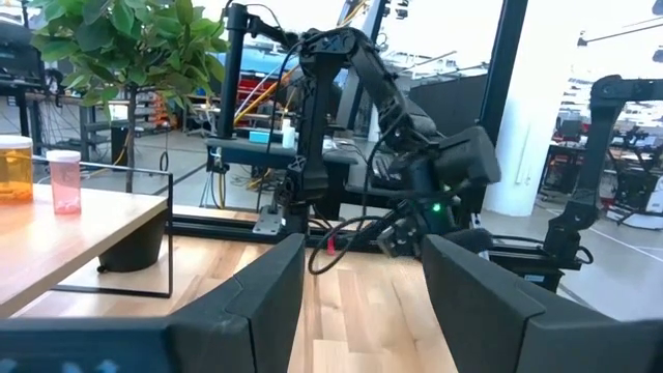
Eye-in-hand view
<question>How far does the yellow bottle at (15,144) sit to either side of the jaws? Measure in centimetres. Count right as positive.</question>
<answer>-33.7</answer>
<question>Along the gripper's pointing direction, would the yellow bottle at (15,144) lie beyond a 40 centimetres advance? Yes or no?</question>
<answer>No.</answer>
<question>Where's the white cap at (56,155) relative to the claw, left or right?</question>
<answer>left</answer>
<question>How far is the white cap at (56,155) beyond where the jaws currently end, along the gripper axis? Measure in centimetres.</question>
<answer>22.5</answer>
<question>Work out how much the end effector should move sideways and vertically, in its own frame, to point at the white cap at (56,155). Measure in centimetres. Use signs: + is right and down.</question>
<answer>(-28.8, 2.6)</answer>
